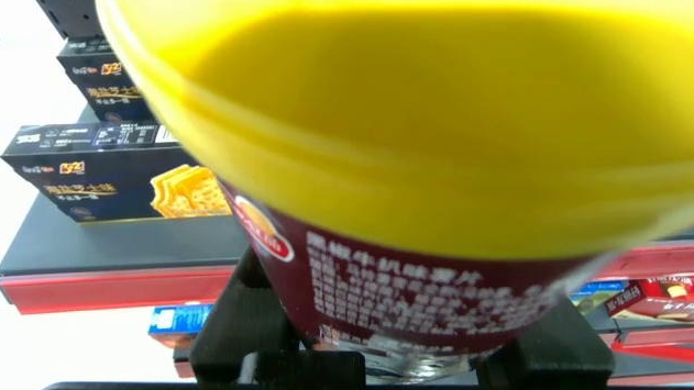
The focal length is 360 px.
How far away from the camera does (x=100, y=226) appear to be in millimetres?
358

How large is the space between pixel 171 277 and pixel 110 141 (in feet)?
0.443

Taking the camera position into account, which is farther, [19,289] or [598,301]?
[598,301]

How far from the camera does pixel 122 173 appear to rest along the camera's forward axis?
1.006ft

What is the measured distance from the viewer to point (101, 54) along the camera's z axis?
36.5 centimetres

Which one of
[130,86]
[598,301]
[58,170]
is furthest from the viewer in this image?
[598,301]

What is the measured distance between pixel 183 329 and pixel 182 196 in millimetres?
381

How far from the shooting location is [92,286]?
1.109ft

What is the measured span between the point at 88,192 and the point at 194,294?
13.5 centimetres

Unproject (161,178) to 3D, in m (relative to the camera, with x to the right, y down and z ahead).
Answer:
(-0.164, -0.015, 0.317)

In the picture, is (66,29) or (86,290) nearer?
(86,290)

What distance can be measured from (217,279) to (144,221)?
0.100m

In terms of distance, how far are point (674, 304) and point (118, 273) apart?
2.907 feet

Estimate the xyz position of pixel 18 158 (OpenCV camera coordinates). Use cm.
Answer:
(-26.4, -2.9, 28.6)

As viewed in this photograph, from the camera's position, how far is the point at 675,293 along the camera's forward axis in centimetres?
63.3

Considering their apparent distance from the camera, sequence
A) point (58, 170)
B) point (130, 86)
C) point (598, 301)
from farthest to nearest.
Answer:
point (598, 301) > point (130, 86) > point (58, 170)

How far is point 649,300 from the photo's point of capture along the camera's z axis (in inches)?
25.24

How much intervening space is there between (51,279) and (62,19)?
324 mm

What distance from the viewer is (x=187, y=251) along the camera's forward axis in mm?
350

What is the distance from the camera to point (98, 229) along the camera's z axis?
0.357m

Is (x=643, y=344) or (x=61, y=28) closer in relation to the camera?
(x=61, y=28)

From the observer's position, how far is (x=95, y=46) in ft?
1.217

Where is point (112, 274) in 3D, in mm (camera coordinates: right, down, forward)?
(-220, 75, 335)
